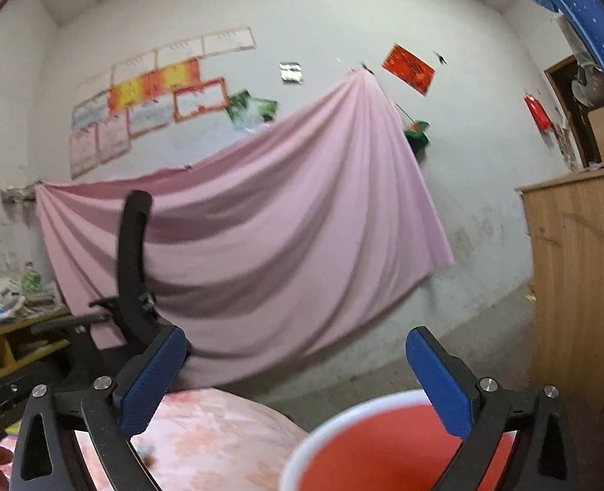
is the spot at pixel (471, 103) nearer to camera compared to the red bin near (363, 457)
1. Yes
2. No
2.
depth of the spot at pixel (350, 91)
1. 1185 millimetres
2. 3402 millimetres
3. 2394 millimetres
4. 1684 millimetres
1.
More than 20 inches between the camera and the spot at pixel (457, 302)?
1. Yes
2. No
1.
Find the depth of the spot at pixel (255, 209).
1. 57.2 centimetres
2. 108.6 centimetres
2.
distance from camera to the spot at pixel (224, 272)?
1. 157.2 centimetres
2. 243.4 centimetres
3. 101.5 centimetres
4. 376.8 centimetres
3.
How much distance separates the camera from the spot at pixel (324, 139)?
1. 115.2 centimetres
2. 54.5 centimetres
1.
